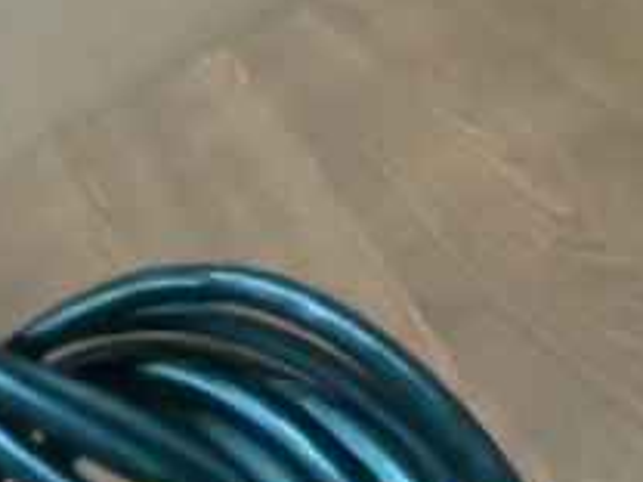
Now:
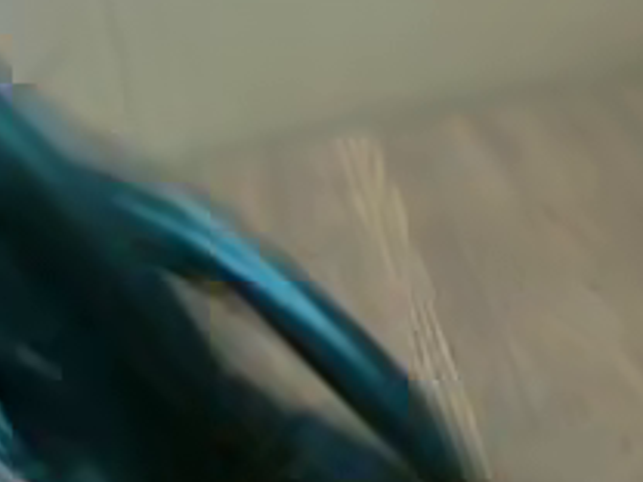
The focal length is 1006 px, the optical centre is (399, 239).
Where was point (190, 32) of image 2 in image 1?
[13, 1]
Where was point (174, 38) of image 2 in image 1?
[0, 11]
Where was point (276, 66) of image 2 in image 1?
[110, 10]
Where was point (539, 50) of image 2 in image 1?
out of view
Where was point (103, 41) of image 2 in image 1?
out of view
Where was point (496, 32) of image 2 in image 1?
out of view
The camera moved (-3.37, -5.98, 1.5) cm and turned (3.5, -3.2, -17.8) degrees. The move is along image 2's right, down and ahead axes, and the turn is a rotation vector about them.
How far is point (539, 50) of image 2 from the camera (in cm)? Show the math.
Match in image 1: out of view, so can't triangulate
Depth ≈ 100.8 cm
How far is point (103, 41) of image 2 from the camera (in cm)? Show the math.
Match in image 1: out of view, so can't triangulate
Depth ≈ 91.8 cm
